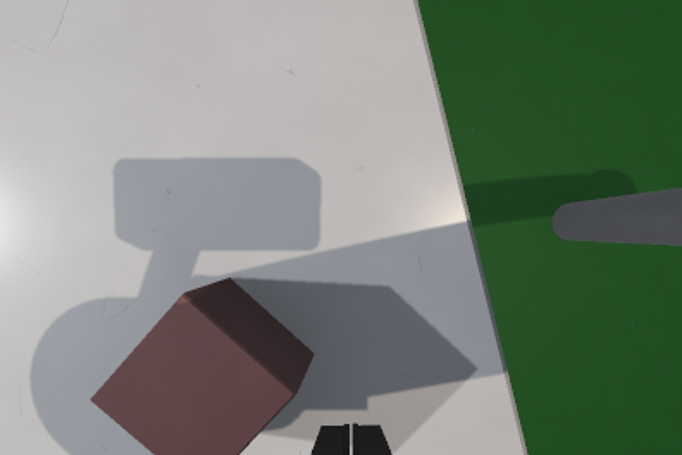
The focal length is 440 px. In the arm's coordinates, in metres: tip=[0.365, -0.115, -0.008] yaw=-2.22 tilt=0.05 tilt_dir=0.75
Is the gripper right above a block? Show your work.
Block: at (205, 381)
Going straight down, the gripper lands at: (356, 376)
Offset right in the picture ≈ -0.044 m
Offset up in the picture ≈ 0.013 m
Picture right, in the arm's axes = (cos(yaw), sin(yaw)) = (cos(-2.22), sin(-2.22)) = (-0.605, -0.797)
Picture up, in the arm's axes = (-sin(yaw), cos(yaw)) = (0.797, -0.605)
Move = offset right × picture right + offset up × picture up = -0.044 × (-0.605, -0.797) + 0.013 × (0.797, -0.605) = (0.037, 0.027) m
Target = tip + move = (0.365, -0.115) + (0.037, 0.027) = (0.402, -0.088) m
Distance to move = √(0.037² + 0.027²) = 0.046 m
Lined up (within 0.02 m)? 0.046 ≥ 0.02, so no
